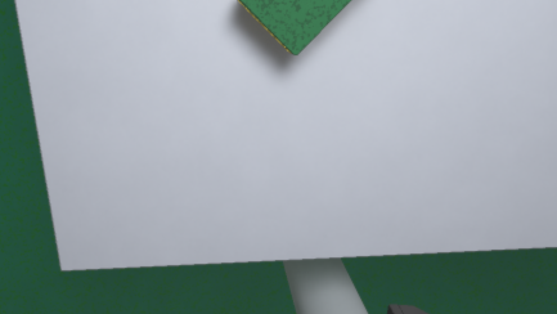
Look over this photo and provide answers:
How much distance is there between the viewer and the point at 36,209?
48.75 inches

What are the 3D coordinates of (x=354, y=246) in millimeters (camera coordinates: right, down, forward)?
(80, 97, 480)

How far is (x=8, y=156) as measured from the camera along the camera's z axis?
3.844 ft

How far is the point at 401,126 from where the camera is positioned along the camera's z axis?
0.440 meters

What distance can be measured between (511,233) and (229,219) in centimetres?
30.7

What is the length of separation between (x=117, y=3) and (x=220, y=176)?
0.193m

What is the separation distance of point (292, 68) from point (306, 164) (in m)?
0.099

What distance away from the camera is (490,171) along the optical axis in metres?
0.471

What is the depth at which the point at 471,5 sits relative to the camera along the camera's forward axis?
40.9cm

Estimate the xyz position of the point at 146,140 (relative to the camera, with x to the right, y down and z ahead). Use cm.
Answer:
(-13.2, -1.6, 40.7)

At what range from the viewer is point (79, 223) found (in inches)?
16.78

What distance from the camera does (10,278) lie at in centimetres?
130.4

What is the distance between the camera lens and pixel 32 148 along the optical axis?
117.5 centimetres

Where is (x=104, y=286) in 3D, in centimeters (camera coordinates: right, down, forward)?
(-57.2, 42.6, 135.9)

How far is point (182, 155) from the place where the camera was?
0.417m

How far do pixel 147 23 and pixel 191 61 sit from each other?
0.052 m
